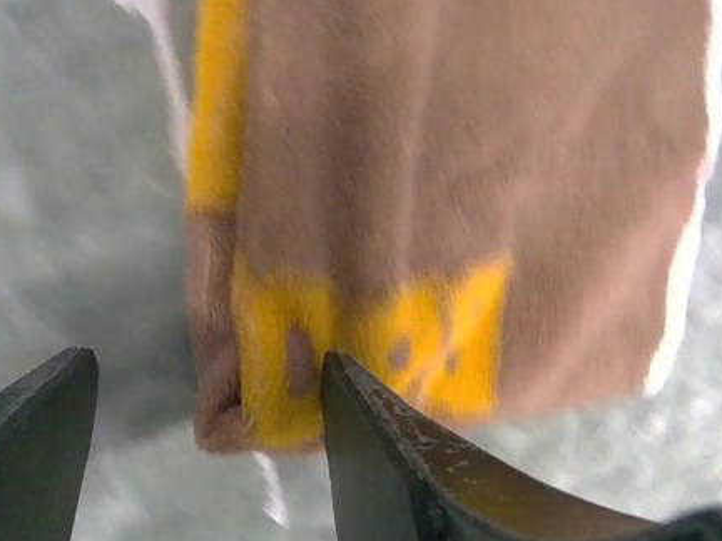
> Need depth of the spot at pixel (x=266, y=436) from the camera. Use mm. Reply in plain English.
The estimated depth of the spot at pixel (x=266, y=436) from the camera is 154 mm.
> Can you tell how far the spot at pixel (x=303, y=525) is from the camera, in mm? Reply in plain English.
The spot at pixel (x=303, y=525) sits 179 mm from the camera.
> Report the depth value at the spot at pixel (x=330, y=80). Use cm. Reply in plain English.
Seen from the camera, the spot at pixel (x=330, y=80) lies at a depth of 15.1 cm.
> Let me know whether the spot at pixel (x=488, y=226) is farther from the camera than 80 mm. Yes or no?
Yes.
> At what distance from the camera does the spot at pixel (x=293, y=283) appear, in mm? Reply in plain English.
The range from the camera to the spot at pixel (x=293, y=283) is 152 mm.
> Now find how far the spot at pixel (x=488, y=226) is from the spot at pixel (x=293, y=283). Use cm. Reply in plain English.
The Euclidean distance from the spot at pixel (x=293, y=283) to the spot at pixel (x=488, y=226) measures 5.2 cm.
